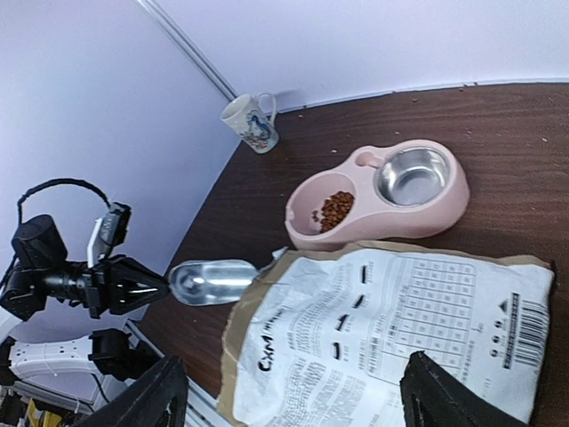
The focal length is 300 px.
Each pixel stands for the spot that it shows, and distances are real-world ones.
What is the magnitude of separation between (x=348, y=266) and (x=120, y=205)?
0.289 meters

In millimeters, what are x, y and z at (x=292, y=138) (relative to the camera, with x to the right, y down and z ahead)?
(8, -183, 742)

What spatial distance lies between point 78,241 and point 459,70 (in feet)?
3.054

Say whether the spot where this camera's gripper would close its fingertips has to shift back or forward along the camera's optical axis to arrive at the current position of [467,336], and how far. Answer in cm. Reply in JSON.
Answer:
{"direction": "forward", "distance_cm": 9.1}

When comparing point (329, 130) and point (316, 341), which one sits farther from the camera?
point (329, 130)

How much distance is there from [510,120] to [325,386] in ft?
1.641

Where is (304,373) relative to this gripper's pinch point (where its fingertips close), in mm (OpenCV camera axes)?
(13, 97, 164)

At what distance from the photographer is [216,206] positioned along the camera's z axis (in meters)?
0.756

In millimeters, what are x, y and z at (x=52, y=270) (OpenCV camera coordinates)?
(-329, 82, 326)

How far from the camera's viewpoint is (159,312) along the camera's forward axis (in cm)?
64.4

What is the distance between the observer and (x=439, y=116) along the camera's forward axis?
508mm

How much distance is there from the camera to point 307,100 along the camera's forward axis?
0.803 meters

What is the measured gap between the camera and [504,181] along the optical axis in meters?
0.367

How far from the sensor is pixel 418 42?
20.07 inches

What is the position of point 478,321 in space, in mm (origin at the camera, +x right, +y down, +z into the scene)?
(143, 83, 187)

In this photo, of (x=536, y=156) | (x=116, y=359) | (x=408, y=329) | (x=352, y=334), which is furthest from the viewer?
(x=116, y=359)

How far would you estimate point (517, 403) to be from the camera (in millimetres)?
139

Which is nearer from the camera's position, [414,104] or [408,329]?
[408,329]

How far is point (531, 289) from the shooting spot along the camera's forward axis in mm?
183

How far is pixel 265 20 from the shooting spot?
24.43 inches

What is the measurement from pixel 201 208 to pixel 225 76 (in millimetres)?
413

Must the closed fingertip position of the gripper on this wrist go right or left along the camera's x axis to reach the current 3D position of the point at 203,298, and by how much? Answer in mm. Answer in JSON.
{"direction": "left", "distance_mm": 111}

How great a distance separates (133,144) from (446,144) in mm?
710

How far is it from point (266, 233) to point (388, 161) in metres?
0.274

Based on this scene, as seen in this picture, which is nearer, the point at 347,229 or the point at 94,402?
the point at 347,229

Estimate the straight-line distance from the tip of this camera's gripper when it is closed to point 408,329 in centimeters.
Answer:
15.1

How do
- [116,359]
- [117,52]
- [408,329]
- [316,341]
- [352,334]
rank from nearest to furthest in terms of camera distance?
[408,329]
[352,334]
[316,341]
[116,359]
[117,52]
